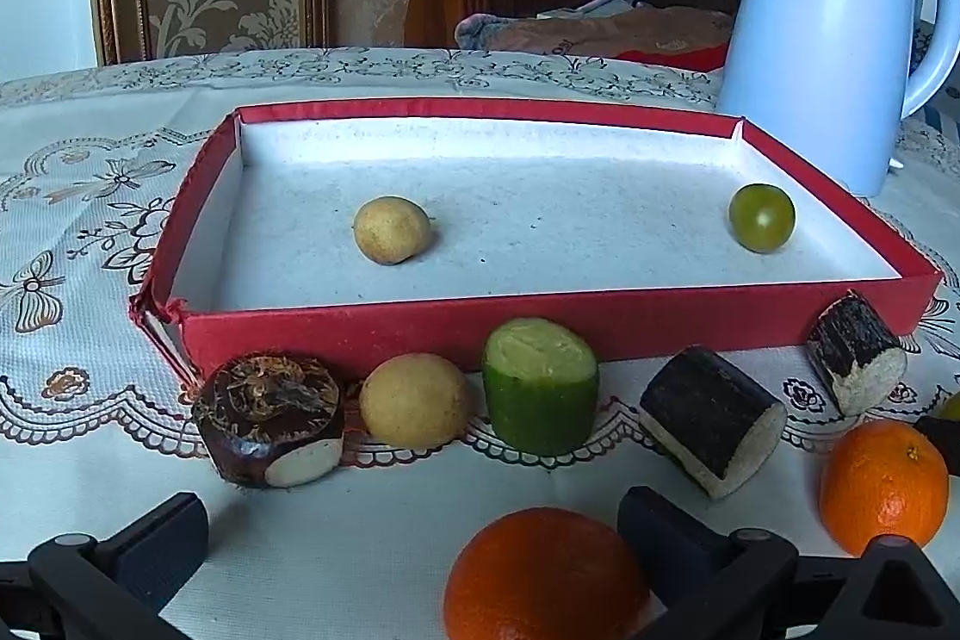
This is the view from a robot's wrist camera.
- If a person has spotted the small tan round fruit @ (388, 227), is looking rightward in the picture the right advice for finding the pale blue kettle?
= yes
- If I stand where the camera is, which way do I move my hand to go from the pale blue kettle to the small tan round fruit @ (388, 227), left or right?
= left
